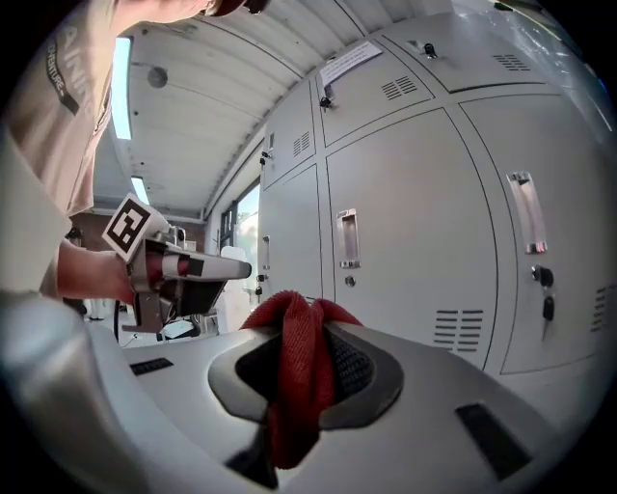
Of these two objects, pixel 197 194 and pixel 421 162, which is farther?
pixel 197 194

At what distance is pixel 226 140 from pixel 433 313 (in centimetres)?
261.3

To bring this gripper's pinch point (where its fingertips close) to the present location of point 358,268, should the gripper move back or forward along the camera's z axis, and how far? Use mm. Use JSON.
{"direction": "forward", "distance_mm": 142}

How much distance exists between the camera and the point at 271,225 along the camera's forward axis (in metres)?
0.453

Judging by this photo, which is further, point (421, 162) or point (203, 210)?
point (203, 210)

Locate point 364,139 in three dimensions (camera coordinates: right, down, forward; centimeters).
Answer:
(11.0, -21.9, 24.5)

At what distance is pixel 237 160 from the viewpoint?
1.868 meters

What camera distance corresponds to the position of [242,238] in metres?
2.574

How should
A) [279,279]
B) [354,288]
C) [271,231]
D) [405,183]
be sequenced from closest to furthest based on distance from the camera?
1. [405,183]
2. [354,288]
3. [279,279]
4. [271,231]

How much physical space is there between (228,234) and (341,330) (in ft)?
11.909

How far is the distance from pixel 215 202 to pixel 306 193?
3630 millimetres

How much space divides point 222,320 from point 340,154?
5.595ft

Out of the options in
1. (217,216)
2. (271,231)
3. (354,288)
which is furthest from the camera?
(217,216)

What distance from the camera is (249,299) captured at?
1465mm

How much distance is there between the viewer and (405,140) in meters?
0.192

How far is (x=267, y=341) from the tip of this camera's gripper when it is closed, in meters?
0.039

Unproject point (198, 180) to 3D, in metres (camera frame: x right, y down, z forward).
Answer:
(-2.299, -1.371, 2.397)

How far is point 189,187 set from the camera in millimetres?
2536

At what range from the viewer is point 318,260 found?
1.022ft

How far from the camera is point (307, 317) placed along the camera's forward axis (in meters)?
0.082

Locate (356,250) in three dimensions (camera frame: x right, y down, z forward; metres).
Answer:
(0.082, 0.005, 0.254)

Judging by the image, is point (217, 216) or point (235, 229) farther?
point (217, 216)

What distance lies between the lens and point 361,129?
0.821ft

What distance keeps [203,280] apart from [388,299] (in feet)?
0.850

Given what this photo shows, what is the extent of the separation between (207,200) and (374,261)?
168.53 inches

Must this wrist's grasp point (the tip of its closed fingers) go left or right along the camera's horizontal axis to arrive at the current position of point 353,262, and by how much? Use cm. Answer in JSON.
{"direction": "right", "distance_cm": 8.4}

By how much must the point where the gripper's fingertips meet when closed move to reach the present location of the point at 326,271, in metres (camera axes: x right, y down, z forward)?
(0.040, -0.004, 0.190)
